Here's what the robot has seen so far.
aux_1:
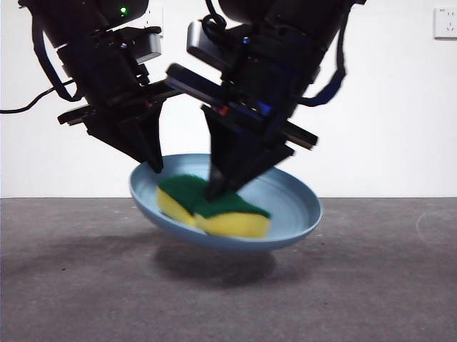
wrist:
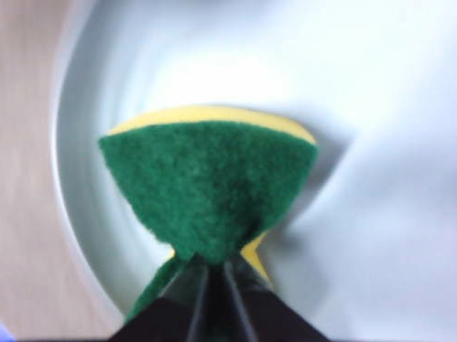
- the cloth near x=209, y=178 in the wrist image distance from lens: 12 cm
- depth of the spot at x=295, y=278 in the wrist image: 20 cm
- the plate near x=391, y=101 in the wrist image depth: 18 cm
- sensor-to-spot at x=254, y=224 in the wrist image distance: 13 cm
